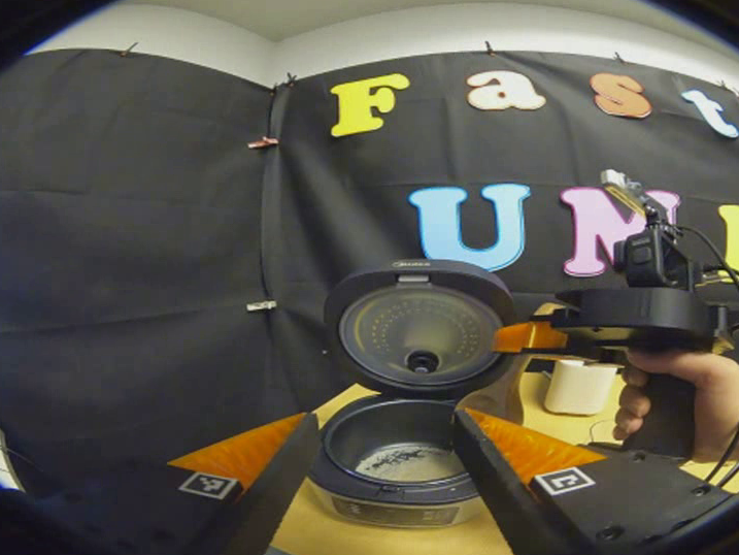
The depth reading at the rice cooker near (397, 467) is 40.4 centimeters.
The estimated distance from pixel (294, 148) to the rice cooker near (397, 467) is 109.8 centimeters.
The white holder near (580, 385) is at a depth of 52.5 centimeters.
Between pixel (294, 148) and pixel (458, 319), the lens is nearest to pixel (458, 319).
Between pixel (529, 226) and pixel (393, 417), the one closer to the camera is pixel (393, 417).
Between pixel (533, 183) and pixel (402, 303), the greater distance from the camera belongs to pixel (533, 183).
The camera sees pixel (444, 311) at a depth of 38.2 centimeters.
